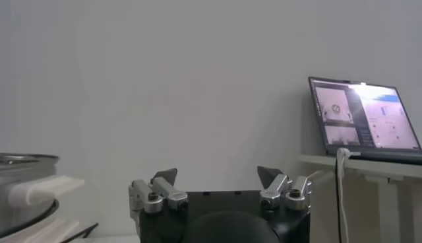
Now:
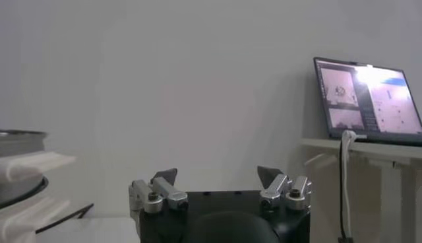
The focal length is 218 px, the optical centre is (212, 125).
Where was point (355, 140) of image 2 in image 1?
[350, 158]
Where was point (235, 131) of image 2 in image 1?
[234, 149]
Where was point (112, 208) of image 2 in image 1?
[116, 227]
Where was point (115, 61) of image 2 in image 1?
[120, 85]
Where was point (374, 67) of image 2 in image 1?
[367, 84]
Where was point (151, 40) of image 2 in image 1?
[154, 65]
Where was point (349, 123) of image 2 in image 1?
[345, 140]
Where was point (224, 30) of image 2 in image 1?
[222, 54]
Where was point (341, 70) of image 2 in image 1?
[336, 89]
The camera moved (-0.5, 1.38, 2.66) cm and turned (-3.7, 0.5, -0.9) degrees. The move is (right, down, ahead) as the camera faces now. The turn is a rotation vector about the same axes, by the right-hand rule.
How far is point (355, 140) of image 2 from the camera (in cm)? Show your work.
In image 1: (350, 158)
Lens distortion: small
Corrected for the turn = (350, 158) rotated by (3.7, -0.5, 0.9) degrees = (346, 146)
Parallax in x = 346 − 355 = -9 px, too small to triangulate
Depth by eye ≈ 48.4 cm
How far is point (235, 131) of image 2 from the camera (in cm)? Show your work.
In image 1: (234, 149)
Lens distortion: small
Corrected for the turn = (234, 149) rotated by (3.7, -0.5, 0.9) degrees = (232, 135)
Parallax in y = 135 − 131 = 4 px, too small to triangulate
Depth by eye ≈ 65.6 cm
